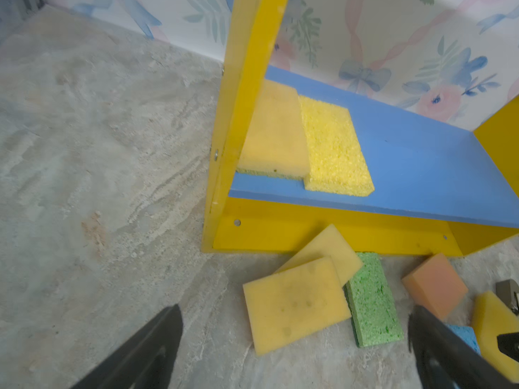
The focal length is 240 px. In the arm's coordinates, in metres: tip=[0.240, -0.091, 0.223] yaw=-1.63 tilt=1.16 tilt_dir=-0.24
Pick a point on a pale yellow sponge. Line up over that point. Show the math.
Pale yellow sponge: at (338, 169)
Where the gripper would land: (215, 360)
Gap right in the picture ≈ 0.074 m
Gap up in the picture ≈ 0.141 m
Picture right, in the arm's axes = (cos(yaw), sin(yaw)) = (cos(-1.63), sin(-1.63)) = (-0.059, -0.998)
Picture up, in the arm's axes = (-sin(yaw), cos(yaw)) = (0.998, -0.059)
Move = gap right · picture right + gap up · picture up = 0.074 · (-0.059, -0.998) + 0.141 · (0.998, -0.059) = (0.136, -0.082) m
New position = tip + move = (0.240, -0.091) + (0.136, -0.082) = (0.376, -0.173) m
Length of the move = √(0.136² + (-0.082)²) = 0.159 m
Lined up to begin with (within 0.02 m)? 0.159 ≥ 0.02, so no
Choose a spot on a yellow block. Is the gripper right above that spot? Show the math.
Yellow block: at (296, 301)
Where the gripper would land: (215, 360)
Gap right in the picture ≈ 0.076 m
Gap up in the picture ≈ 0.051 m
Picture right, in the arm's axes = (cos(yaw), sin(yaw)) = (cos(-1.63), sin(-1.63)) = (-0.059, -0.998)
Picture up, in the arm's axes = (-sin(yaw), cos(yaw)) = (0.998, -0.059)
Move = gap right · picture right + gap up · picture up = 0.076 · (-0.059, -0.998) + 0.051 · (0.998, -0.059) = (0.046, -0.079) m
New position = tip + move = (0.240, -0.091) + (0.046, -0.079) = (0.286, -0.170) m
Length of the move = √(0.046² + (-0.079)²) = 0.091 m
Lined up (within 0.02 m)? 0.091 ≥ 0.02, so no
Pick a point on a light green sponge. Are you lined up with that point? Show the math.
Light green sponge: at (369, 293)
Where the gripper would land: (215, 360)
Gap right in the picture ≈ 0.201 m
Gap up in the picture ≈ 0.076 m
Picture right, in the arm's axes = (cos(yaw), sin(yaw)) = (cos(-1.63), sin(-1.63)) = (-0.059, -0.998)
Picture up, in the arm's axes = (-sin(yaw), cos(yaw)) = (0.998, -0.059)
Move = gap right · picture right + gap up · picture up = 0.201 · (-0.059, -0.998) + 0.076 · (0.998, -0.059) = (0.064, -0.205) m
New position = tip + move = (0.240, -0.091) + (0.064, -0.205) = (0.304, -0.296) m
Length of the move = √(0.064² + (-0.205)²) = 0.215 m
Lined up (within 0.02 m)? 0.215 ≥ 0.02, so no
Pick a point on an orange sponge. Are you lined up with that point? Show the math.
Orange sponge: at (434, 285)
Where the gripper would land: (215, 360)
Gap right in the picture ≈ 0.325 m
Gap up in the picture ≈ 0.094 m
Picture right, in the arm's axes = (cos(yaw), sin(yaw)) = (cos(-1.63), sin(-1.63)) = (-0.059, -0.998)
Picture up, in the arm's axes = (-sin(yaw), cos(yaw)) = (0.998, -0.059)
Move = gap right · picture right + gap up · picture up = 0.325 · (-0.059, -0.998) + 0.094 · (0.998, -0.059) = (0.075, -0.330) m
New position = tip + move = (0.240, -0.091) + (0.075, -0.330) = (0.315, -0.421) m
Length of the move = √(0.075² + (-0.330)²) = 0.338 m
Lined up (within 0.02 m)? 0.338 ≥ 0.02, so no
